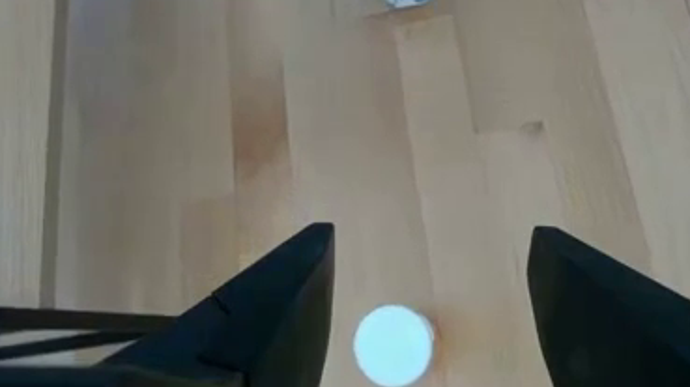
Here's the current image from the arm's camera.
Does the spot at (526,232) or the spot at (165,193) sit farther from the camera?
the spot at (165,193)
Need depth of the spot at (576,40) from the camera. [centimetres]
42.0 centimetres
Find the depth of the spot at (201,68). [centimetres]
50.9 centimetres
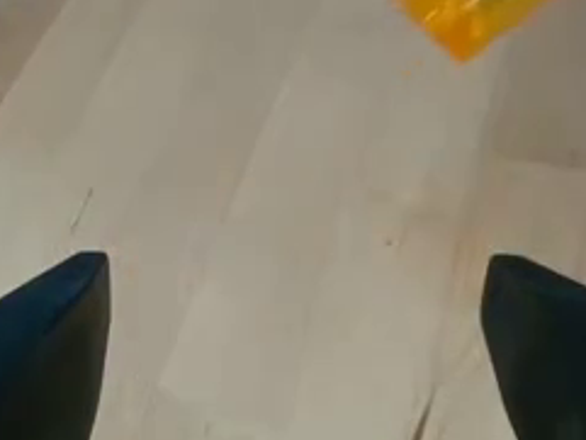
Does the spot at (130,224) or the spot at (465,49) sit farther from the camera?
the spot at (130,224)
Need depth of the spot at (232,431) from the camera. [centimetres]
29.1 centimetres
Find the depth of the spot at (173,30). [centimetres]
40.2 centimetres
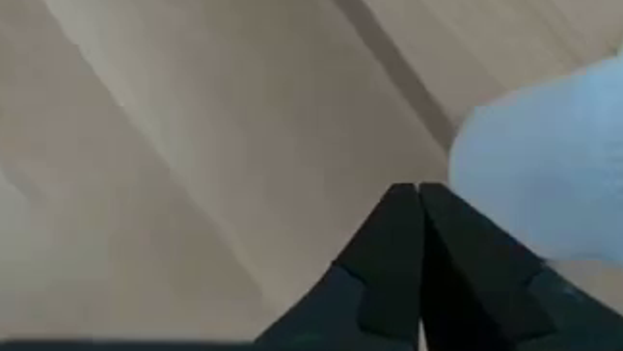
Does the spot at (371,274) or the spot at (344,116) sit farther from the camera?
the spot at (344,116)
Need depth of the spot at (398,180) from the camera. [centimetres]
27.9 centimetres
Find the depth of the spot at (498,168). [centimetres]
11.2 centimetres
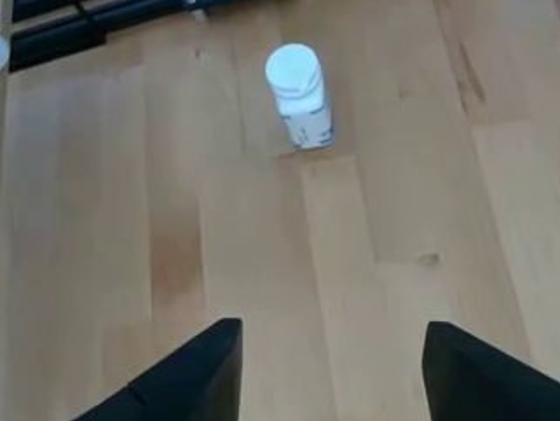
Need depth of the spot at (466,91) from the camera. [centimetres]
47.5 centimetres
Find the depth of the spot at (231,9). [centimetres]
57.5 centimetres
